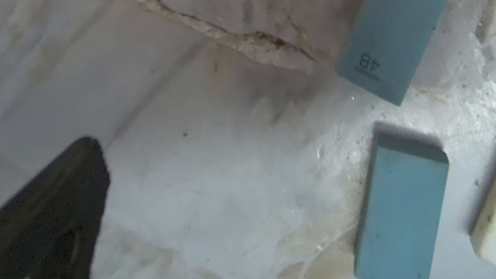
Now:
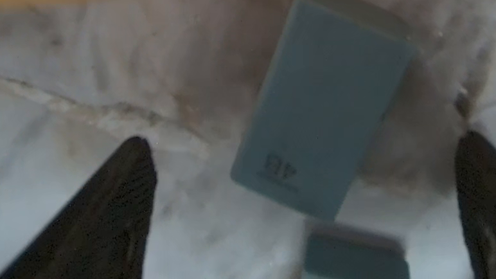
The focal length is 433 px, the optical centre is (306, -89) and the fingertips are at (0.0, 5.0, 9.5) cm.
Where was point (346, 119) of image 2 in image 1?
[412, 29]
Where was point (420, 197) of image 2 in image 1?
[453, 102]
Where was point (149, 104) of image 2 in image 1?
[277, 32]
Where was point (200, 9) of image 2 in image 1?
out of view
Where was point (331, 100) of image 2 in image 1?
[403, 16]
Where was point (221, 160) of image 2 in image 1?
[322, 74]
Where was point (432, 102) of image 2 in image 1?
[461, 31]
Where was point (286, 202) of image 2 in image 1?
[371, 89]
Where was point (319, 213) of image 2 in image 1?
[392, 97]
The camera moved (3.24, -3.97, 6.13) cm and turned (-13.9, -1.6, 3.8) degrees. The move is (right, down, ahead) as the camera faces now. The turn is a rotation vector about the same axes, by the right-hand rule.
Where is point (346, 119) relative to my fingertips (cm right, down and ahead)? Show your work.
Match in image 1: (412, 29)
Lens distortion: small
Corrected for the turn = (412, 29) rotated by (13.9, 1.6, -3.8) degrees = (425, -86)
Disparity in y = -86 - 119 = -205 px
Pixels from centre = -86 - (-89) = 3 px
Depth = (focal length * move down - pixels from centre * move ahead) / disparity = (433 * (-3.97) - 3 * 6.13) / (-205) = (-1719.01 - 18.39) / (-205) = -1737.4 / (-205) = 8.5 cm
Right of the camera ~ 0.8 cm
Down from the camera ~ 3.8 cm
From the fingertips = (right, down, depth) - fingertips = (0.8, 3.8, 8.5) - (0.0, 5.0, 9.5) = (0.8, -1.2, -1.0) cm
Is that point where the fingertips would close? maybe
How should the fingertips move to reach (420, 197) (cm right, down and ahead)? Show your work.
Match in image 1: (453, 102)
Lens distortion: small
Corrected for the turn = (453, 102) rotated by (13.9, 1.6, -3.8) degrees = (464, -22)
Disparity in y = -22 - 197 = -219 px
Pixels from centre = -22 - (-89) = 67 px
Depth = (focal length * move down - pixels from centre * move ahead) / disparity = (433 * (-3.97) - 67 * 6.13) / (-219) = (-1719.01 - 410.71) / (-219) = -2129.72 / (-219) = 9.7 cm
Right of the camera ~ 2.6 cm
Down from the camera ~ 6.0 cm
From the fingertips = (right, down, depth) - fingertips = (2.6, 6.0, 9.7) - (0.0, 5.0, 9.5) = (2.6, 1.0, 0.2) cm
Is that point where the fingertips would close? maybe
